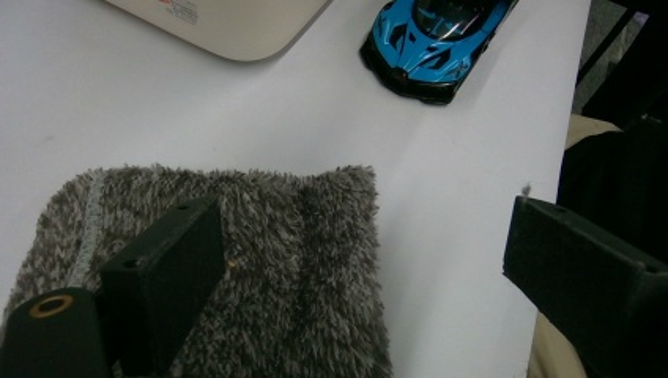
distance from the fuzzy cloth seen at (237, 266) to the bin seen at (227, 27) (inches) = 5.2
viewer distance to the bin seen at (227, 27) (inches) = 7.3
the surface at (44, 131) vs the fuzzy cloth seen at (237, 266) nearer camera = fuzzy cloth seen at (237, 266)
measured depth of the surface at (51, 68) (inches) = 7.5
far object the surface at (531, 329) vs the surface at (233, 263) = surface at (531, 329)
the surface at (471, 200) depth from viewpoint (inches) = 7.4
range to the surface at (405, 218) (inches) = 7.0
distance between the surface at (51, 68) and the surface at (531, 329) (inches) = 11.4
